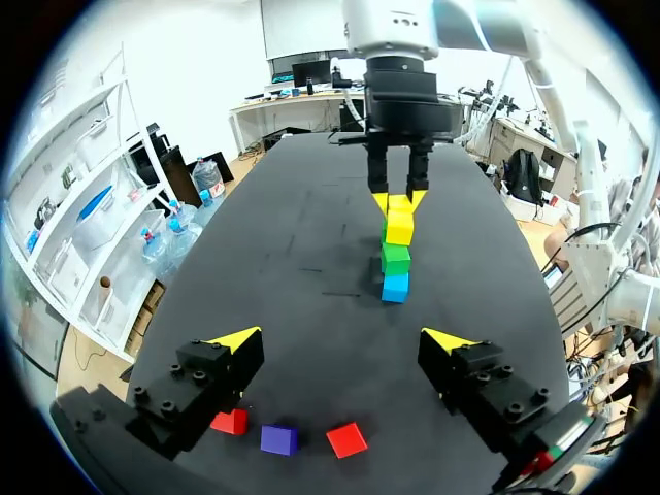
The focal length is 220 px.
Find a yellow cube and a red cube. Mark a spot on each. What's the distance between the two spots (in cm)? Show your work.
Yellow cube: pixel (399, 222), depth ≈ 24.2 cm
Red cube: pixel (232, 423), depth ≈ 15.0 cm
Offset across the image ≈ 27.7 cm
Depth offset = 24.2 − 15.0 = 9.2 cm
Straight-line distance = √(offset across the image² + depth offset²) = √(27.7² + 9.2²) = 29.2 cm
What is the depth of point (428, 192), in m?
0.439
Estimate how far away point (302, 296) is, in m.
0.287
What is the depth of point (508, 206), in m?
1.403
